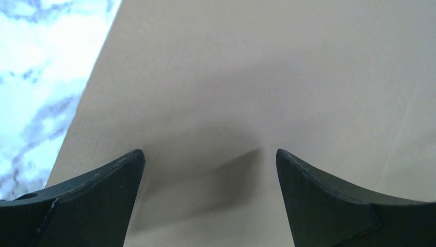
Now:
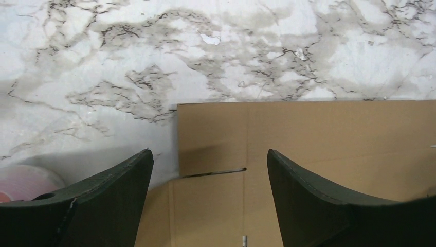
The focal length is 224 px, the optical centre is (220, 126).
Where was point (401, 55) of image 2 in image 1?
out of view
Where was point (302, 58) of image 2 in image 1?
out of view
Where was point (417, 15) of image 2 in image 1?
out of view
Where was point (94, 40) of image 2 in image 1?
out of view
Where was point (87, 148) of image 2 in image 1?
out of view
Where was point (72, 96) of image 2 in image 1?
out of view
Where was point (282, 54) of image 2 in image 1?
out of view
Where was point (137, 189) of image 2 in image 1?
on the gripper
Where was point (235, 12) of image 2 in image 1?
out of view
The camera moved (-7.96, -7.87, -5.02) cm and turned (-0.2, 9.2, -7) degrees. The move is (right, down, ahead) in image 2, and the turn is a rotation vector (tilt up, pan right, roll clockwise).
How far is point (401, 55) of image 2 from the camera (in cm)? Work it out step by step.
In image 1: out of view, so can't triangulate
Estimated depth ~ 24.8 cm
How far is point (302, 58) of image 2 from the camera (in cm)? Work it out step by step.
In image 1: out of view, so can't triangulate
Estimated depth ~ 20.7 cm
